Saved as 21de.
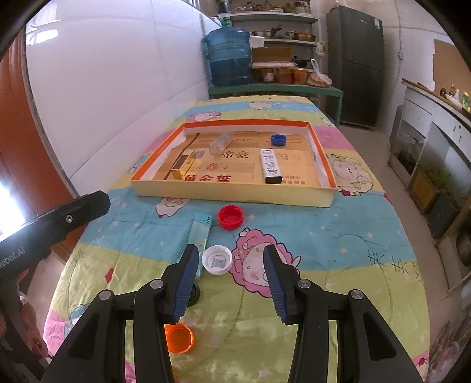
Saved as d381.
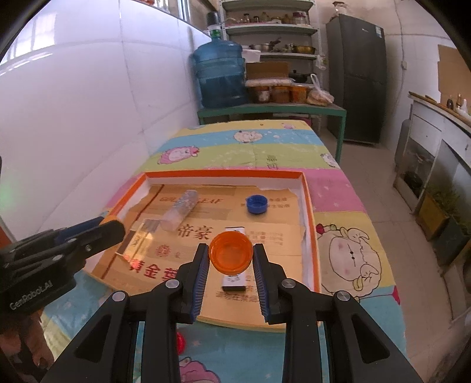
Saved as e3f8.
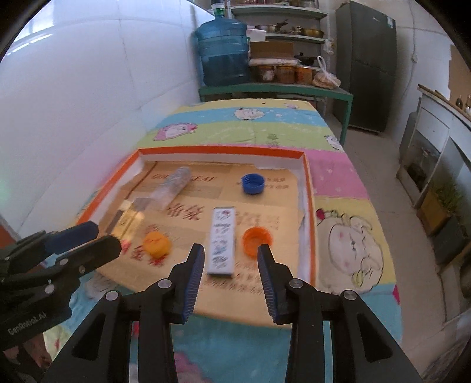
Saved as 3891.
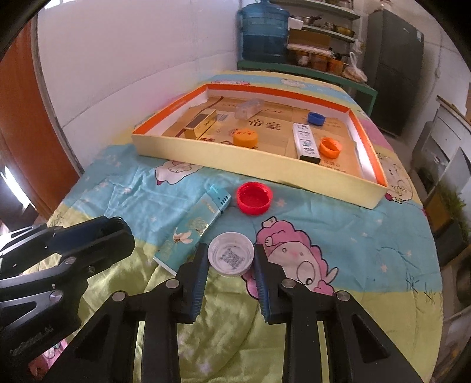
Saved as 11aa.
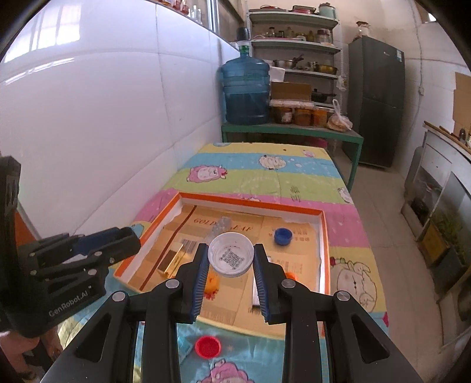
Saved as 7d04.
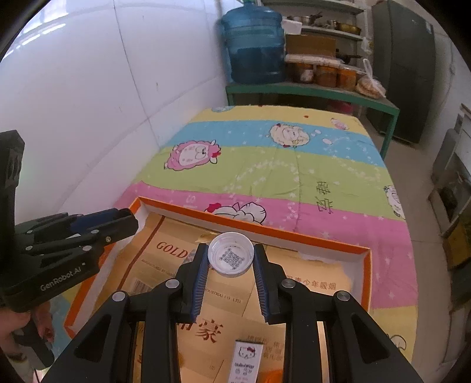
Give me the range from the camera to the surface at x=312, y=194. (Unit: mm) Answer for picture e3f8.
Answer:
186 millimetres
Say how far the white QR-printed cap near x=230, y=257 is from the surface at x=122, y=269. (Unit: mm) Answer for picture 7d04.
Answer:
168 millimetres
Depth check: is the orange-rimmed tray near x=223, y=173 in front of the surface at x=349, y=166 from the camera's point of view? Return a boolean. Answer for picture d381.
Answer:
true
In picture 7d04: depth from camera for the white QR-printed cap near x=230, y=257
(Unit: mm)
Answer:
118 millimetres
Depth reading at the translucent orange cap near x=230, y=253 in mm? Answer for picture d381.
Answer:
121 millimetres
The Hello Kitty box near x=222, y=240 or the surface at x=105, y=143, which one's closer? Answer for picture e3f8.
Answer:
the Hello Kitty box near x=222, y=240
